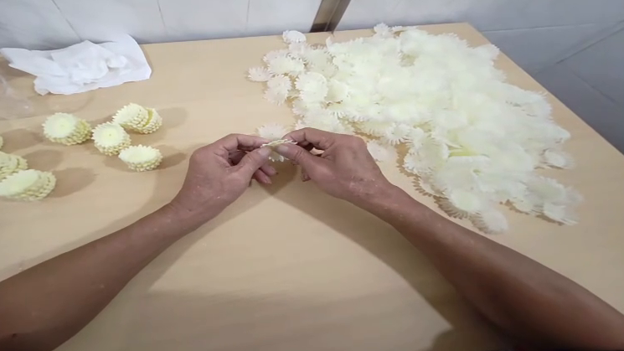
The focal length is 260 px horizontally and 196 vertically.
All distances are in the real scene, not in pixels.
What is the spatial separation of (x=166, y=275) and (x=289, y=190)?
0.600 ft

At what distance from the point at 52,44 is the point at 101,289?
1.612 feet

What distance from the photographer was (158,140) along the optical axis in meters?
0.323

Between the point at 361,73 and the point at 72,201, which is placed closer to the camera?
the point at 72,201

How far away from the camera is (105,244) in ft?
0.751

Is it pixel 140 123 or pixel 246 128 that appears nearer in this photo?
pixel 140 123

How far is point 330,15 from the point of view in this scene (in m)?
0.452

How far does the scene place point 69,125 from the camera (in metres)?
0.248

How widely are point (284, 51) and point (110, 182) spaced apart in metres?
0.385

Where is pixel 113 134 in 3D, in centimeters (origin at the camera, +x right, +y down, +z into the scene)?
(-23.9, -6.0, 27.0)

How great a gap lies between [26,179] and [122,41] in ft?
1.087

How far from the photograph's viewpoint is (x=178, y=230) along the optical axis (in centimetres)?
25.9

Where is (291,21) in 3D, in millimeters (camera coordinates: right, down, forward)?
(-27, -382, 441)

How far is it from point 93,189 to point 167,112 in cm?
16.3

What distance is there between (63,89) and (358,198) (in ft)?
1.460

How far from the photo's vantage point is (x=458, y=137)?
0.423 m

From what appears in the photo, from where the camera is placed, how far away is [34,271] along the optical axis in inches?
8.22

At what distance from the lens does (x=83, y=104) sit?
0.298 m

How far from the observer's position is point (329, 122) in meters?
0.374

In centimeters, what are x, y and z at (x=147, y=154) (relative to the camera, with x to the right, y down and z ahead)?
(-19.6, -2.8, 28.5)

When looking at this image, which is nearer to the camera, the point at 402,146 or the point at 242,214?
the point at 242,214
